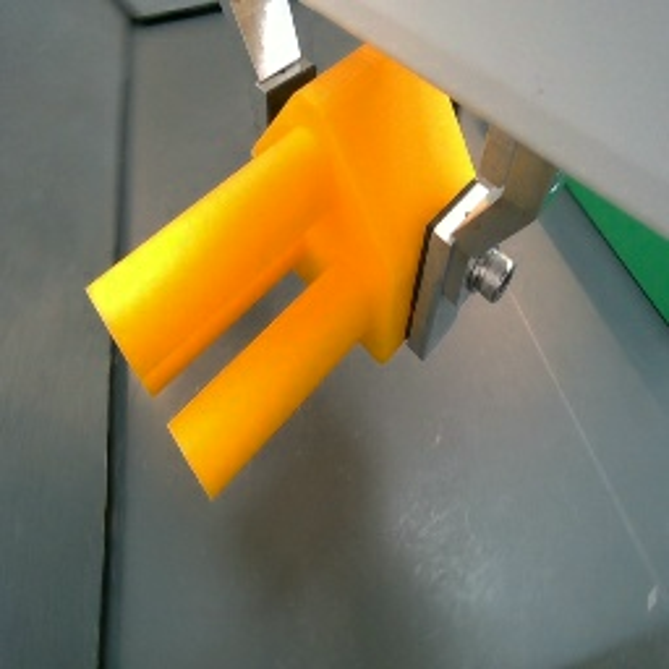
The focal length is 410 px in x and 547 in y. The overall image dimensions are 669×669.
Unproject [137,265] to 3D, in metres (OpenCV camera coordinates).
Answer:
(-0.045, -0.013, 0.096)

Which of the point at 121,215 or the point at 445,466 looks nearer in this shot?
the point at 445,466

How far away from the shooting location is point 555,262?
0.899 feet

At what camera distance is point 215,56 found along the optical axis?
1.314 feet

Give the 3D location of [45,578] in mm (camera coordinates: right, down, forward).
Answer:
(-119, 77, 171)

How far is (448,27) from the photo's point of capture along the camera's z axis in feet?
0.21

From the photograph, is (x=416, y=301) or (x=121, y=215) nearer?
(x=416, y=301)

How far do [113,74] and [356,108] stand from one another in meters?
0.35

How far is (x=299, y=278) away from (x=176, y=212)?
0.351 feet

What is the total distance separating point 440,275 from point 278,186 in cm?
4.8

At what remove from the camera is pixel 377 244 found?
0.12 metres

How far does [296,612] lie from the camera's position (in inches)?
7.35

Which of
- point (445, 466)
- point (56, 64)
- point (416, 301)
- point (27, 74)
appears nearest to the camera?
point (416, 301)

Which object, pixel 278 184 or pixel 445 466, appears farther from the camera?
pixel 445 466

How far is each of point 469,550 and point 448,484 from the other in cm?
2.5

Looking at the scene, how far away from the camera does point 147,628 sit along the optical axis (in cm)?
18.5

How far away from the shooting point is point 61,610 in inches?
6.70

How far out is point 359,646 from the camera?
18.0cm

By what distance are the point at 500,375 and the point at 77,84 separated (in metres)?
0.36

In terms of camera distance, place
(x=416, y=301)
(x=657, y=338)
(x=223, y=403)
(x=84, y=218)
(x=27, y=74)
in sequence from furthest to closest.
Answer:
(x=27, y=74) > (x=84, y=218) > (x=657, y=338) > (x=416, y=301) > (x=223, y=403)

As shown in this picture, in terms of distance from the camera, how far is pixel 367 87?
11.2cm

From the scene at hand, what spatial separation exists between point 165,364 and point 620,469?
22.8 centimetres

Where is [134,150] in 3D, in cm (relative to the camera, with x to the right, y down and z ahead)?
(-16.0, -11.7, 33.9)
